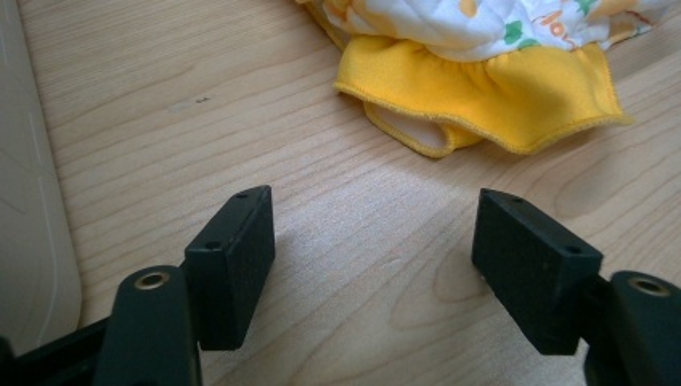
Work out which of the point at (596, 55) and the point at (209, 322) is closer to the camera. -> the point at (209, 322)
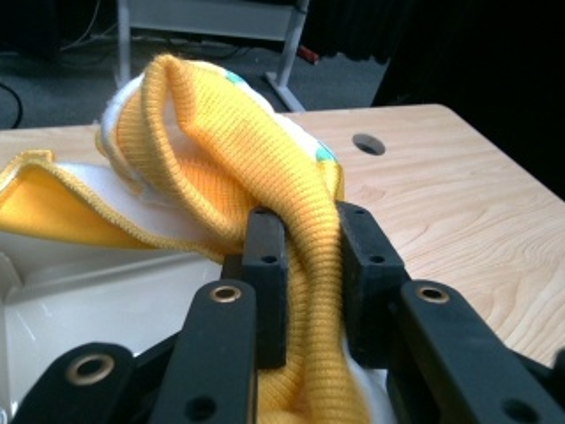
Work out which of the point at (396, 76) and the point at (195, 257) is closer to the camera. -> the point at (195, 257)
